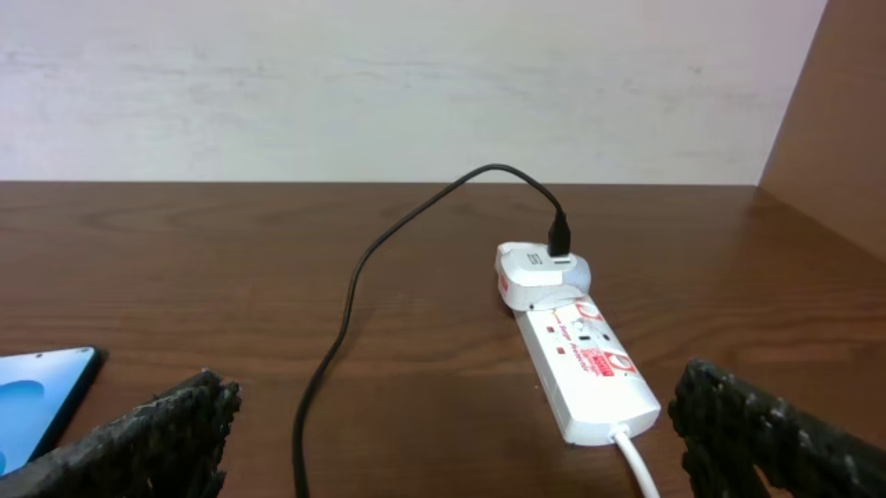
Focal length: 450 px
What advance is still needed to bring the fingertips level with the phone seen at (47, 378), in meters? ~0.159 m
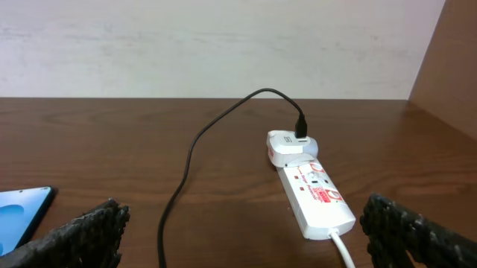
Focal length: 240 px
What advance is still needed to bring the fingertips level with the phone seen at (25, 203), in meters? ~0.159 m
